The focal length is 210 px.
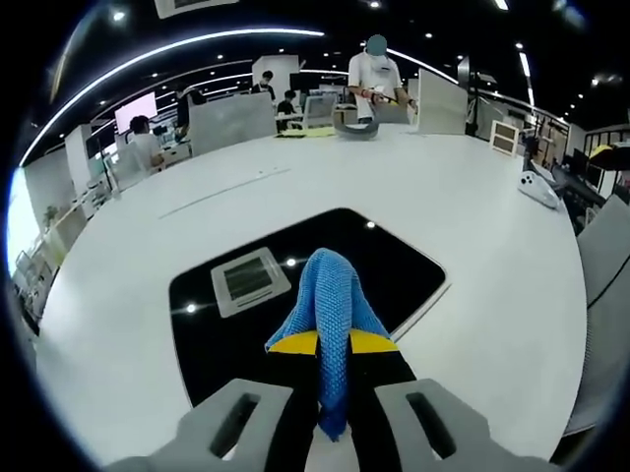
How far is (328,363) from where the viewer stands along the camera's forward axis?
8.3 centimetres

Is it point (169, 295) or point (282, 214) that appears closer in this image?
point (169, 295)

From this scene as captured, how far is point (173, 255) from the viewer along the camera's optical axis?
0.209 metres

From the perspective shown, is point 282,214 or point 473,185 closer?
point 282,214

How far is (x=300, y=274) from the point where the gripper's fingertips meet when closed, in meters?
0.059

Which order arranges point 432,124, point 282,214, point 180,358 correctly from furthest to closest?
1. point 432,124
2. point 282,214
3. point 180,358

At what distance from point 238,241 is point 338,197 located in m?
0.155

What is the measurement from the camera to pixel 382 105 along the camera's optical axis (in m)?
1.248

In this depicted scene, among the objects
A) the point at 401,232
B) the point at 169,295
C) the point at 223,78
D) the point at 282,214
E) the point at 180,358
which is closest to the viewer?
the point at 180,358

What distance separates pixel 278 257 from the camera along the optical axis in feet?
0.638

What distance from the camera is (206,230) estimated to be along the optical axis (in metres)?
0.249

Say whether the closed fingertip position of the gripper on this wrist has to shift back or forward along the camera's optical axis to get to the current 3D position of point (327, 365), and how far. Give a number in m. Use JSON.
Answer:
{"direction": "back", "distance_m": 0.042}

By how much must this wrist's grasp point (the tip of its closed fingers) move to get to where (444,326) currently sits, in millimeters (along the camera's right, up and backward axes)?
(91, -15, -5)

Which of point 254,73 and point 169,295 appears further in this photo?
point 254,73

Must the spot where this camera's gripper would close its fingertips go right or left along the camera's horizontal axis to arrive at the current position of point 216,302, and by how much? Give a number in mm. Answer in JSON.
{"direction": "left", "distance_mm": 91}

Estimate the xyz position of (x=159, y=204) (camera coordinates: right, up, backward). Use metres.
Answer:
(-0.380, 0.083, -0.353)

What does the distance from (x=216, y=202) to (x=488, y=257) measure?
1.343 feet

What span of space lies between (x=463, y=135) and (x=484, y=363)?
166.6cm

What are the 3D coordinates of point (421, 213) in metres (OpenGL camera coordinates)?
(0.127, 0.036, -0.257)

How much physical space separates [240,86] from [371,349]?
281.59 inches

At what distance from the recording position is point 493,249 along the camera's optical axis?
192mm

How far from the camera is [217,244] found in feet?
0.730

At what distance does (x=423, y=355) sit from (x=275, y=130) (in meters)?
1.121

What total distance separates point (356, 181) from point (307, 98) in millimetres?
2258

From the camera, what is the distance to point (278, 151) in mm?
580

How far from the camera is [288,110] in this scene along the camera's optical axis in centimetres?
350.9

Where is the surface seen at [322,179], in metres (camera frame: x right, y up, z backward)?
(-0.009, 0.110, -0.364)
